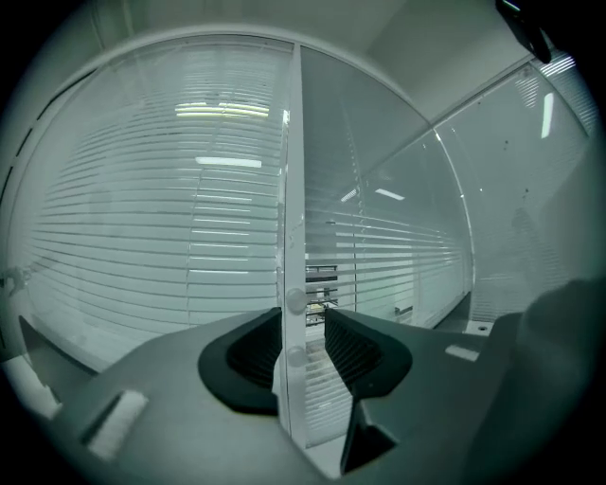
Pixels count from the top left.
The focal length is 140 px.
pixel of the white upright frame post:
<294, 143>
